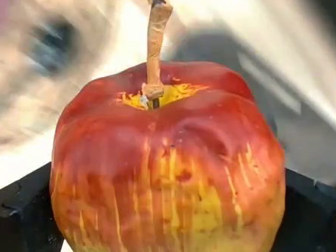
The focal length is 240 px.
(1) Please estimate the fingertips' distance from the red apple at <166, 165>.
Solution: 0.051 m
